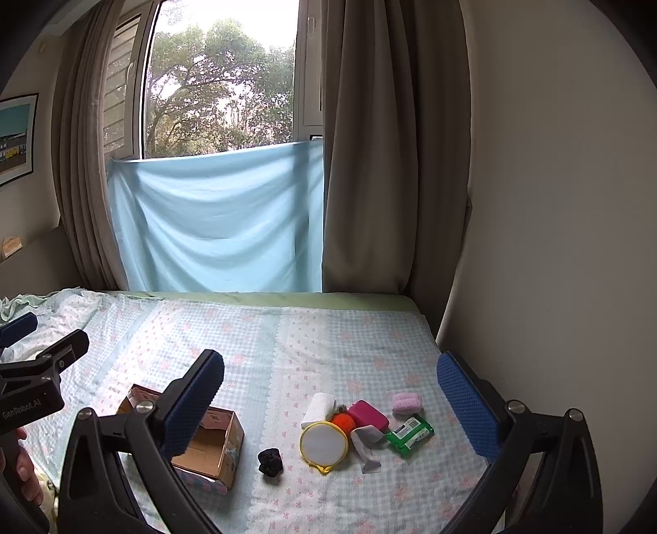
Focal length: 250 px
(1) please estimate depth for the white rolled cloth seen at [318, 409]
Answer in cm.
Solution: I'd say 56.1 cm.
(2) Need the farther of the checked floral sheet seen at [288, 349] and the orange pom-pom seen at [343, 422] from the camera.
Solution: The checked floral sheet is deeper.
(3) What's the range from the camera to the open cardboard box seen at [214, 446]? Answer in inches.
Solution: Around 17.8 in.
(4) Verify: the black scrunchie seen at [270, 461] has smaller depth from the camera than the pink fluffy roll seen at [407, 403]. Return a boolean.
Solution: True
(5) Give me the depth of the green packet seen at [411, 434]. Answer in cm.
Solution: 47.2 cm.
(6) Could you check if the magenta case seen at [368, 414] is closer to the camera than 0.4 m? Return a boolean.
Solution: False
